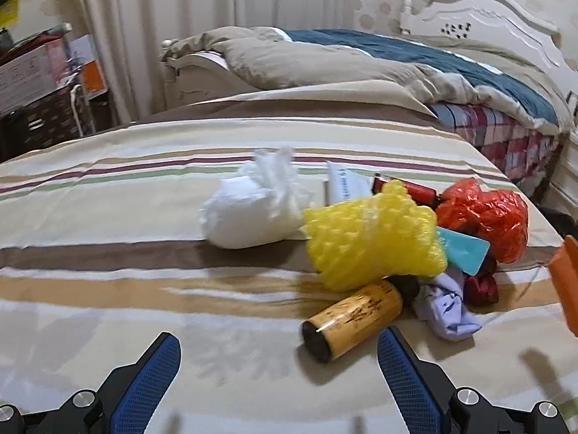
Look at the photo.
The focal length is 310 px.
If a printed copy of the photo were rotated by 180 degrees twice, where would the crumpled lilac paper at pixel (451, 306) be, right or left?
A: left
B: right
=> B
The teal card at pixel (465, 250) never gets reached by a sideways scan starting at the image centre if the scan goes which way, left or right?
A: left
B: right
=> A
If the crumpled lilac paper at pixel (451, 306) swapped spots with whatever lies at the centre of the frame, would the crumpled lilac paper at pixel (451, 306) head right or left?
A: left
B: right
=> A
